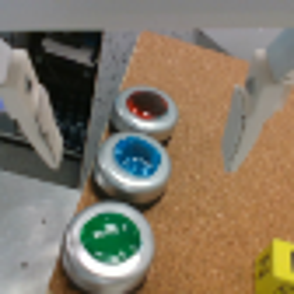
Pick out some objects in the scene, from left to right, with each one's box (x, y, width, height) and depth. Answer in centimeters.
1. green push button: [80, 214, 60, 52], 26.7 cm
2. blue push button: [116, 136, 45, 42], 32.5 cm
3. red push button: [126, 91, 42, 28], 37.6 cm
4. yellow block: [256, 238, 38, 56], 28.3 cm

